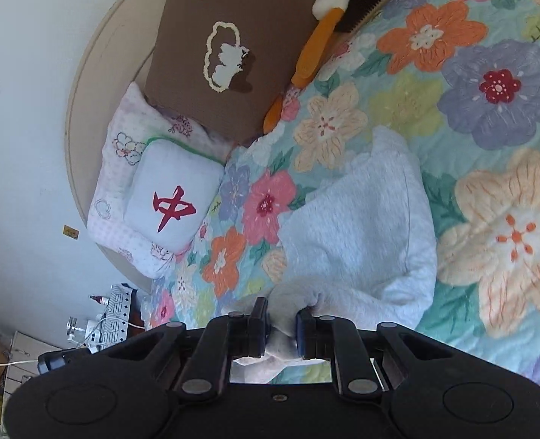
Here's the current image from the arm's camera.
quick check: point (x=467, y=184) or point (x=400, y=124) closer to cam? Format: JSON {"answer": "point (x=467, y=184)"}
What's the as-the-crow-flies distance from point (x=375, y=87) to point (x=323, y=35) in inches? Format: JSON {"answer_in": 6.2}
how far is point (x=400, y=124) from point (x=255, y=169) in real life
I need it in inches. Format: JSON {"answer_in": 13.6}
depth of point (x=232, y=161)
I need it in inches. Format: JSON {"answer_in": 27.5}
Is point (x=375, y=87) nearer to the camera than point (x=430, y=168), or the other way round? Format: JSON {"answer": "point (x=430, y=168)"}
In three-dimensional space, how far apart are point (x=232, y=161) and point (x=430, y=168) in inches? Format: JSON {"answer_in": 20.5}
For this image, is point (x=255, y=169) less than 10 inches away from the camera? Format: JSON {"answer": false}
Tell me how far into the scene point (x=323, y=35) sits, measured from the camera. I need it in inches. Format: JSON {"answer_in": 16.6}
